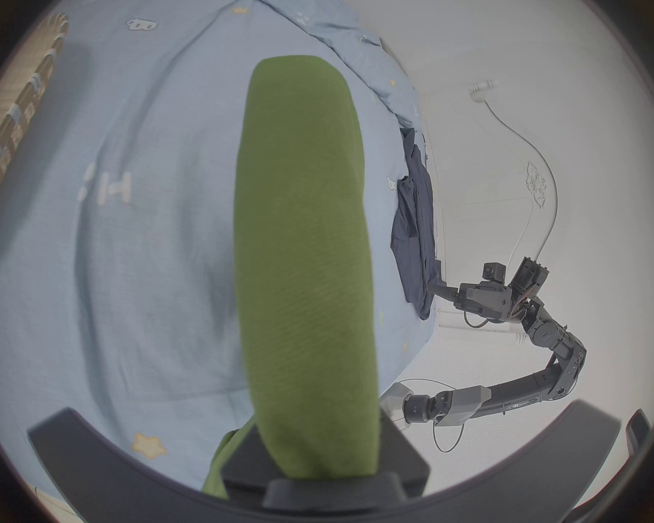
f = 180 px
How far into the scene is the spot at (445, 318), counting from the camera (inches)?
32.4 inches

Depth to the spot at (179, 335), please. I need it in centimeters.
12.9 centimeters

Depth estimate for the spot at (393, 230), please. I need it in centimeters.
45.0 centimeters

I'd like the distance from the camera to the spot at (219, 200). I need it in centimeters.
16.1 centimeters

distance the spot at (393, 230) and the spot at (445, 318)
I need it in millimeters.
681 millimeters

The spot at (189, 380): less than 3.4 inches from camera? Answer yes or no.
No

